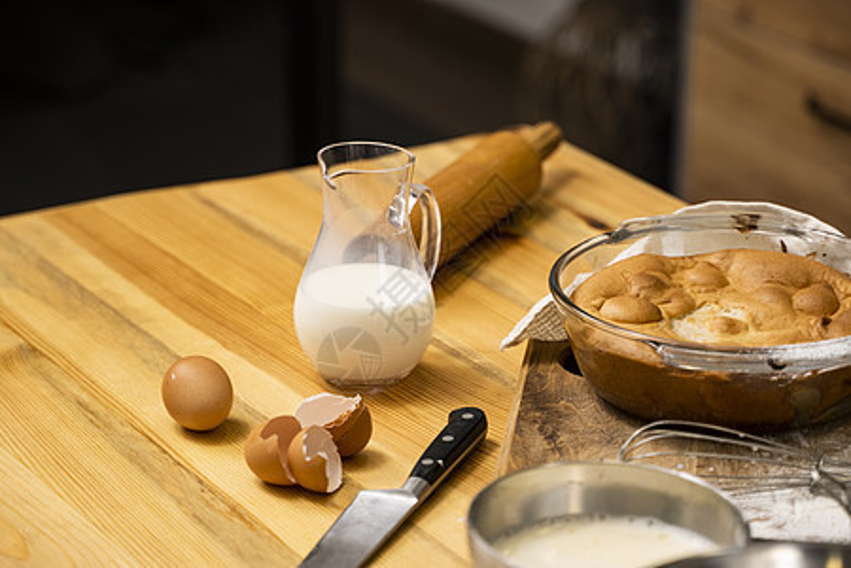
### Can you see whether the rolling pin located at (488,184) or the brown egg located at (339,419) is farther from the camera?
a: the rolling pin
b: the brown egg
a

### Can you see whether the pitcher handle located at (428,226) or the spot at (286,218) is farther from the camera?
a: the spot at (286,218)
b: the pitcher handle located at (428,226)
a

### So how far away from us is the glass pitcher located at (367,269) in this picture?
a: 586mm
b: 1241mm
b

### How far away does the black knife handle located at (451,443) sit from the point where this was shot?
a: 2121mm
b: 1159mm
b

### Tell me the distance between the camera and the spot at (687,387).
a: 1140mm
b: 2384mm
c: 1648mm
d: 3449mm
a

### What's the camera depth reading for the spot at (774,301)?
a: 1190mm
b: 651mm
a

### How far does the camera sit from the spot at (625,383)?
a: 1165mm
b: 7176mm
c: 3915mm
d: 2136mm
a

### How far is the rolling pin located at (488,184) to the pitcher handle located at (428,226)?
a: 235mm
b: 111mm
a

